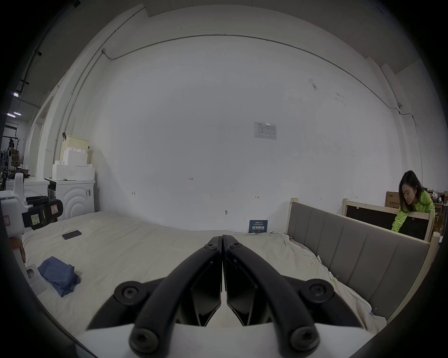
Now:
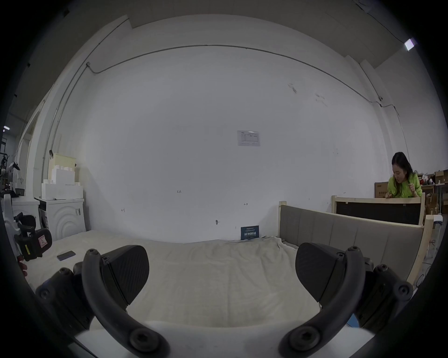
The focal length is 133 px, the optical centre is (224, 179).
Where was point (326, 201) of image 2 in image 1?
[337, 203]
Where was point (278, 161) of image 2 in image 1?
[293, 156]
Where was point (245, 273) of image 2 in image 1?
hidden
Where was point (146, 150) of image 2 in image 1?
[161, 135]
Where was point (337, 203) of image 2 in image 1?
[348, 207]
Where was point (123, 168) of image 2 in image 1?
[136, 152]
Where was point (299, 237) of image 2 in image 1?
[308, 237]
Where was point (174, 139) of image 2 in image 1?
[190, 125]
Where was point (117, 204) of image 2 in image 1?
[127, 187]
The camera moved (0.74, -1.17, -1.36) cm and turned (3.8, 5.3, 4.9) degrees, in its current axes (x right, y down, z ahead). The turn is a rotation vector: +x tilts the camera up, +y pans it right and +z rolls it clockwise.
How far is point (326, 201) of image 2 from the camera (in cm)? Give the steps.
In image 1: (337, 203)
Lens distortion: too large to triangulate
Depth by eye ≈ 129.5 cm
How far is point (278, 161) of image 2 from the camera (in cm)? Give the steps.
In image 1: (293, 156)
Lens distortion: too large to triangulate
Depth by eye ≈ 127.6 cm
